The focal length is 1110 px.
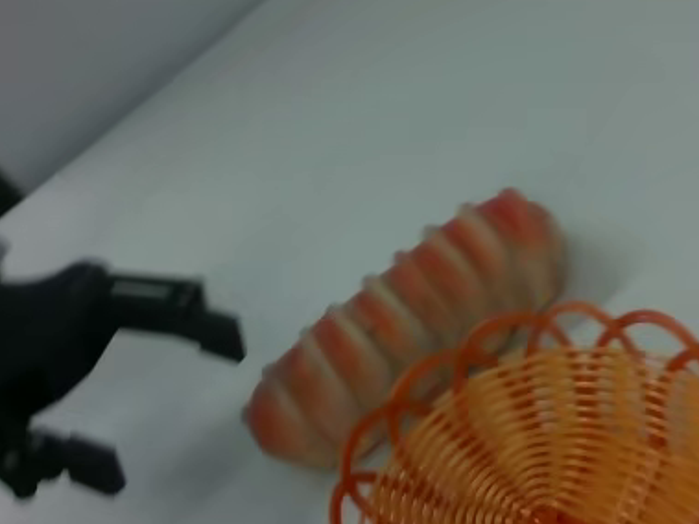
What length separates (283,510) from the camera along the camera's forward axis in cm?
43.1

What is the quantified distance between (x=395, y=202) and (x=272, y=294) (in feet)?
0.252

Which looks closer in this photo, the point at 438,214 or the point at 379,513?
the point at 379,513

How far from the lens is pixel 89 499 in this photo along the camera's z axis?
507mm

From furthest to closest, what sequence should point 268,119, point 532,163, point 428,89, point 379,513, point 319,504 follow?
1. point 268,119
2. point 428,89
3. point 532,163
4. point 319,504
5. point 379,513

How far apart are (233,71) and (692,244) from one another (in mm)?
469

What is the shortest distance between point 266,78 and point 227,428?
341 mm

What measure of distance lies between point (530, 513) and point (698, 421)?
63 mm

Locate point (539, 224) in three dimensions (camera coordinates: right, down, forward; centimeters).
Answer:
(7.4, -1.5, 42.9)

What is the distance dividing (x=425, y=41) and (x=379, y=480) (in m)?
0.375

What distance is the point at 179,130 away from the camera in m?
0.786

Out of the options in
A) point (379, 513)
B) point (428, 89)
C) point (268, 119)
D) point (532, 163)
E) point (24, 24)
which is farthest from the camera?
point (24, 24)

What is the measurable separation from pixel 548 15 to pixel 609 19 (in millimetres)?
47

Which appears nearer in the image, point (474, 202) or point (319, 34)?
point (474, 202)

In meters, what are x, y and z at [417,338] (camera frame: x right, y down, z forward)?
(0.026, 0.029, 0.417)

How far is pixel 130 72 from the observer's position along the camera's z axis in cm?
86.5

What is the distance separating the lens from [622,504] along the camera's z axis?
13.05 inches

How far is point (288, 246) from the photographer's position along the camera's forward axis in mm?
582

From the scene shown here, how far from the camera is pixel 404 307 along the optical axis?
0.422m

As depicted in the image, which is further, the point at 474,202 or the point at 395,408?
the point at 474,202

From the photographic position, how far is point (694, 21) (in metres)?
0.527

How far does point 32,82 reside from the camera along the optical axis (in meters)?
0.838

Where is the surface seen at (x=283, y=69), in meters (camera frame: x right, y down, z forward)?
(-0.045, -0.130, 0.765)
